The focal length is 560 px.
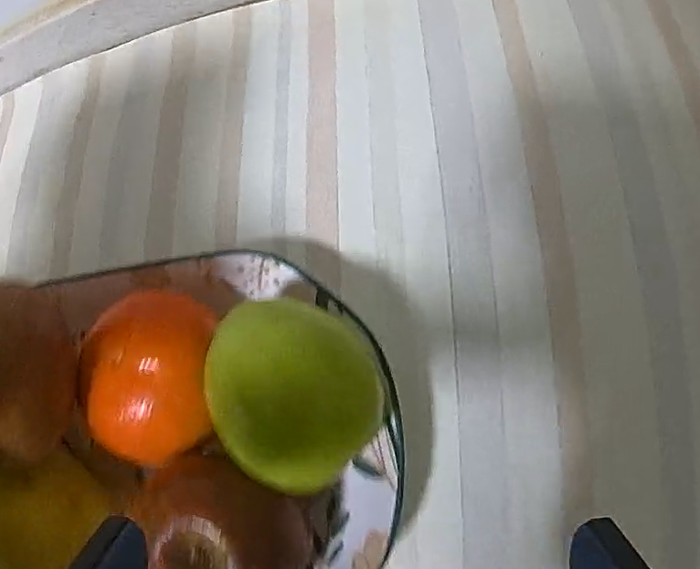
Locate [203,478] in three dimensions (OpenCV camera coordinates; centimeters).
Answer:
(-4.5, 5.8, 16.2)

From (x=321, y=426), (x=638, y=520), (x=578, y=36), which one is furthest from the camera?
(x=578, y=36)

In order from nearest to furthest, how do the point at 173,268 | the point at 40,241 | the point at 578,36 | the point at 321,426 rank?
the point at 321,426, the point at 173,268, the point at 578,36, the point at 40,241

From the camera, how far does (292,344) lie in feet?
0.53

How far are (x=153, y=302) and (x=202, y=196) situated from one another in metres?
0.09

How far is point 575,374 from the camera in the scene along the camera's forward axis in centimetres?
20.3

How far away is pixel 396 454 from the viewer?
0.18 meters

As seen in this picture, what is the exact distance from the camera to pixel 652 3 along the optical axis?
24.6cm

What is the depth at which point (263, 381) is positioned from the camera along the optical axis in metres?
0.16

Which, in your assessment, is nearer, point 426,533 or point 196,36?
point 426,533

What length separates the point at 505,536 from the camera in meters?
0.19

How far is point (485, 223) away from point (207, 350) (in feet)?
0.40

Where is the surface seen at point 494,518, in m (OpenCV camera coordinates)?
(0.055, 0.086, 0.193)

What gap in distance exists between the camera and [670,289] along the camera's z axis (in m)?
0.20

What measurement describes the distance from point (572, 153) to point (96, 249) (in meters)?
0.23

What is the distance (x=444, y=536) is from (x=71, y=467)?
149 mm

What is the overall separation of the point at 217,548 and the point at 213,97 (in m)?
0.23

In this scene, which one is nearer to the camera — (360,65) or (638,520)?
(638,520)

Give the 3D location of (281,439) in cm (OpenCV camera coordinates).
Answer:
(-2.0, 4.4, 15.6)

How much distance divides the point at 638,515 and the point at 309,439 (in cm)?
13.1

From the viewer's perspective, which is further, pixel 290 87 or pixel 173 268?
pixel 290 87

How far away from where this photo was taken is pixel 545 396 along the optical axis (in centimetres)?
20.3

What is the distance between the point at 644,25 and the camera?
0.798 feet
